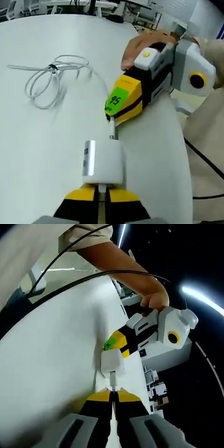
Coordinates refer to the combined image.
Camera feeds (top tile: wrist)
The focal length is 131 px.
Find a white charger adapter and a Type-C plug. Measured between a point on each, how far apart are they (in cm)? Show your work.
White charger adapter: pixel (103, 160), depth ≈ 10.5 cm
Type-C plug: pixel (112, 134), depth ≈ 13.8 cm
Offset across the image ≈ 2.2 cm
Depth offset = 13.8 − 10.5 = 3.3 cm
Distance = √(offset across the image² + depth offset²) = √(2.2² + 3.3²) = 4.0 cm
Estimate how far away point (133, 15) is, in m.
2.772
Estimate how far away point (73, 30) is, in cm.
34.6
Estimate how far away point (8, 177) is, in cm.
11.5
